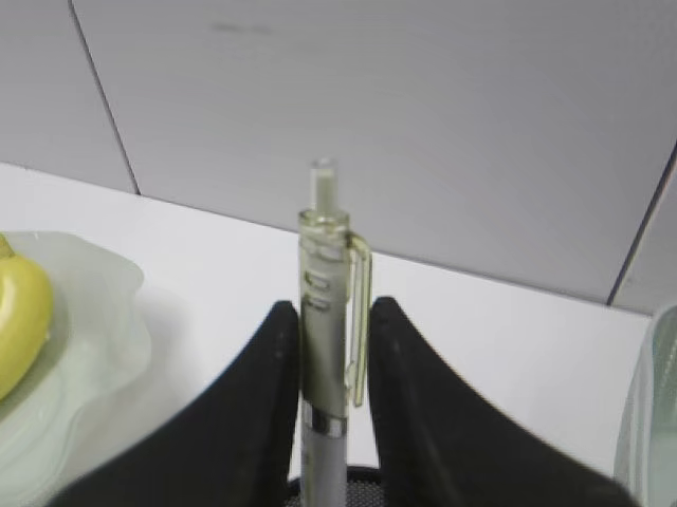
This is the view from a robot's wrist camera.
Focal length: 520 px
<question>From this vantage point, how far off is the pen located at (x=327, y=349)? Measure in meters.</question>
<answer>0.121 m or so.</answer>
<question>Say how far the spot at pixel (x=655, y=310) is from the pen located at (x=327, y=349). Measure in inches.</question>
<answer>About 11.7 in.</answer>
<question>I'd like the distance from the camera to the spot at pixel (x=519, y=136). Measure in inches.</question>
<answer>Approximately 11.9 in.</answer>
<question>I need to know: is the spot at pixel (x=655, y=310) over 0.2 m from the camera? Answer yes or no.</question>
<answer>Yes.</answer>
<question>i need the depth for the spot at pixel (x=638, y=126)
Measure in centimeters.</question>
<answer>That's 27.5 cm.</answer>
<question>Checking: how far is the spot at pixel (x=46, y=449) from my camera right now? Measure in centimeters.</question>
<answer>Roughly 25.4 cm.</answer>
